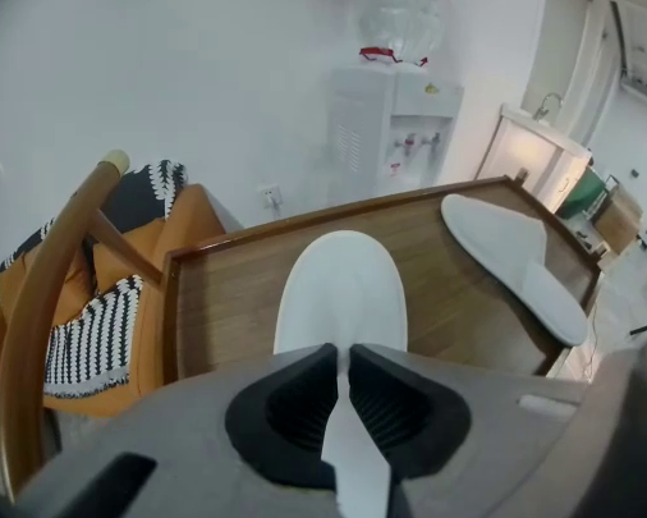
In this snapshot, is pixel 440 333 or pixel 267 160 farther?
pixel 267 160

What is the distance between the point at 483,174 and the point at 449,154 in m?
0.416

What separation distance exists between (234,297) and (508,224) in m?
0.332

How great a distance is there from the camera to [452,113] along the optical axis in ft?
1.309

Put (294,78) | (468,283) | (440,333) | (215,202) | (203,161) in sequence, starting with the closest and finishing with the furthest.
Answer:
(440,333), (468,283), (294,78), (203,161), (215,202)

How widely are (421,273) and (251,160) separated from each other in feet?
2.262

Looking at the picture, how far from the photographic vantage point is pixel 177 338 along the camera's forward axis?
0.169m

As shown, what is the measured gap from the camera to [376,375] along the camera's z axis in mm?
79

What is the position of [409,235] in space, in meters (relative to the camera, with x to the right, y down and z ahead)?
(0.112, -0.030, 0.234)

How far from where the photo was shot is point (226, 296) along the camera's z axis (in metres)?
0.197

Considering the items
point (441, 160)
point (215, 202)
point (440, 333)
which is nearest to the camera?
point (440, 333)

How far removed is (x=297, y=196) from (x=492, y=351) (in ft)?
2.691

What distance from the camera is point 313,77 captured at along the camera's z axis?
475mm

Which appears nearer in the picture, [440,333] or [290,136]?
[440,333]

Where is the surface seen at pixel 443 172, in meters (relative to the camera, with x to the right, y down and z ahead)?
(0.705, -0.518, 0.955)

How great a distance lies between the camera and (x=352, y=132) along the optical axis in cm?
51.7

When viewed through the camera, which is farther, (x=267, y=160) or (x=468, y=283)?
(x=267, y=160)

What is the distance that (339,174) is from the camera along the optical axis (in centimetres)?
73.3

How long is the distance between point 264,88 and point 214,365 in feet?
2.307

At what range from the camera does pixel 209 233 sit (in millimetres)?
635

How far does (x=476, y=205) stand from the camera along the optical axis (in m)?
0.217

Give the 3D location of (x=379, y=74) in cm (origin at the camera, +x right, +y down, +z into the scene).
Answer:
(11.2, -40.1, 30.6)

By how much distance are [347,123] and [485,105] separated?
903 millimetres
